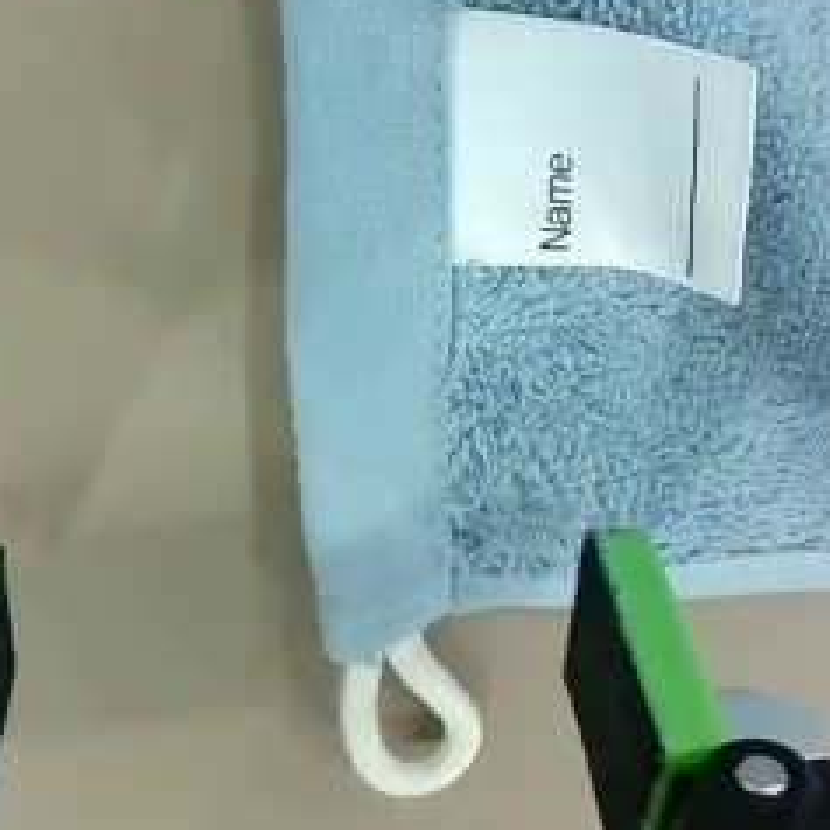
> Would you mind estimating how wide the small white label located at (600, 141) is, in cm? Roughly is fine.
3 centimetres.
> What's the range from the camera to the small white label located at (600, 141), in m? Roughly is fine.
0.14 metres.
